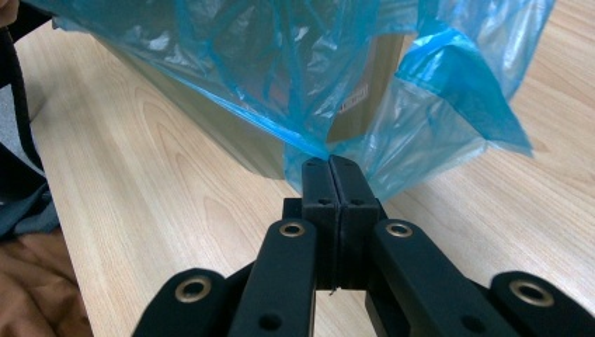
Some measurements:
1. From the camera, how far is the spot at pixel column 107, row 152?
approximately 31.1 centimetres
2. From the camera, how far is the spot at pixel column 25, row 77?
approximately 40.4 centimetres
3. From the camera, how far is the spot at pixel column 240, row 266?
approximately 23.0 centimetres
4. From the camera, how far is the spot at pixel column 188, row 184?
approximately 27.3 centimetres
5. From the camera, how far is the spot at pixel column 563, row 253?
approximately 19.0 centimetres
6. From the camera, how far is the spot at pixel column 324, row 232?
approximately 7.8 centimetres
